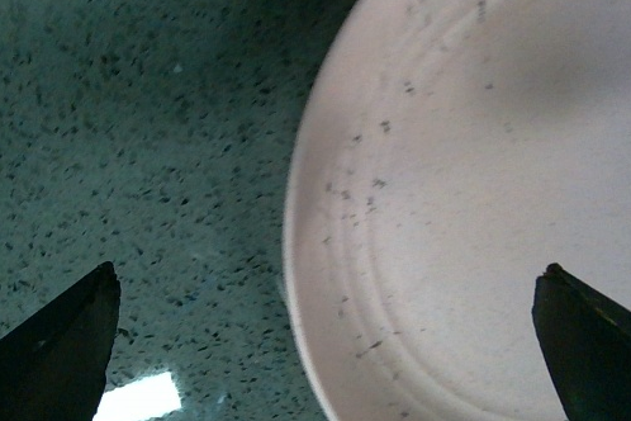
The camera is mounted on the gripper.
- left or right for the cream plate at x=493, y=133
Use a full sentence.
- Relative to the end effector, the cream plate at x=493, y=133 falls on the right.
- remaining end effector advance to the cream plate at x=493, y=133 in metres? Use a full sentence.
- The gripper's remaining advance to be level with the cream plate at x=493, y=133 is 0.07 meters.
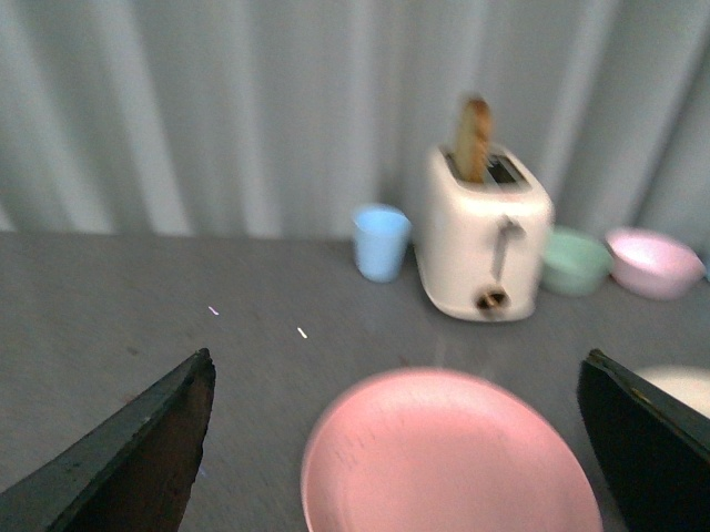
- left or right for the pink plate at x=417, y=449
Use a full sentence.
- Relative to the end effector, the pink plate at x=417, y=449 falls on the right.
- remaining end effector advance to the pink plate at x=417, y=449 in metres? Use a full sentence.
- The gripper's remaining advance to be level with the pink plate at x=417, y=449 is 0.19 meters.
